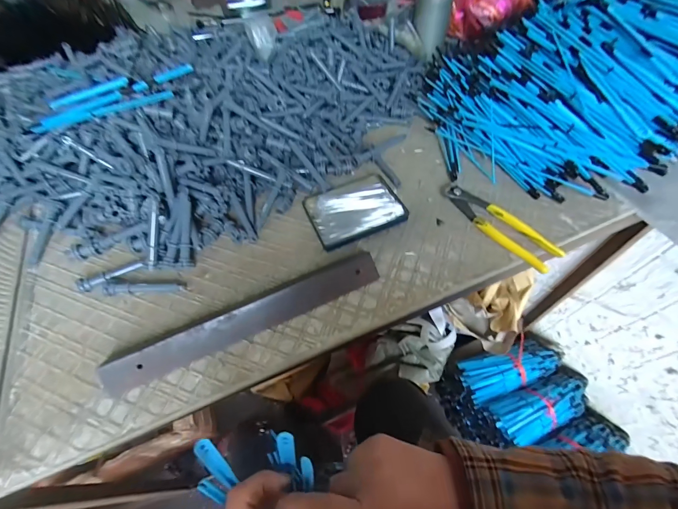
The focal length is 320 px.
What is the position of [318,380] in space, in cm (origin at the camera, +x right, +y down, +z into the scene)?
(-6.4, 39.5, 99.9)

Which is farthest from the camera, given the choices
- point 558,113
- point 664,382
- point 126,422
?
point 664,382

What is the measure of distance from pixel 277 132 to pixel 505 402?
0.838m

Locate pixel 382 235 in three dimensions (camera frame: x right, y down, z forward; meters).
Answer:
(0.060, -0.026, 0.433)

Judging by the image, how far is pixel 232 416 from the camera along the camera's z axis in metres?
1.013

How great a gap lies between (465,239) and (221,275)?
0.325 metres

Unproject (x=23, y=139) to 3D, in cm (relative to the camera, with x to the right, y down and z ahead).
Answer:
(-49.6, -18.1, 50.1)

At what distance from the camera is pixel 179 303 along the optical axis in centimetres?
38.9

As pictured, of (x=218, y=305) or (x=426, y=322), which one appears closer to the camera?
(x=218, y=305)

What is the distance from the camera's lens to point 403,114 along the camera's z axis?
0.560 meters

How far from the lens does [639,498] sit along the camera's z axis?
0.224 meters

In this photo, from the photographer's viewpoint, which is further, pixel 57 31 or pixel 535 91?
pixel 57 31

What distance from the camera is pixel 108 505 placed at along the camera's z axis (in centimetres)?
81.9

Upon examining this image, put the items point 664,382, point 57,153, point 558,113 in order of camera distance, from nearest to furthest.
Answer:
point 558,113
point 57,153
point 664,382

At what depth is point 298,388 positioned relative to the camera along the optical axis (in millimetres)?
1017

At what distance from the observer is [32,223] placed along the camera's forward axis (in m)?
0.454

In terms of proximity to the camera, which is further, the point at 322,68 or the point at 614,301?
the point at 614,301

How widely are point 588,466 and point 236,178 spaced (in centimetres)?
48.6

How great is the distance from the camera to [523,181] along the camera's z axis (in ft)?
1.532

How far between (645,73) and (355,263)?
1.443 feet

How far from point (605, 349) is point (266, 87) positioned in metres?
0.951

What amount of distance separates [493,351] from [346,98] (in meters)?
0.727

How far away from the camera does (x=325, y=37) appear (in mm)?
591
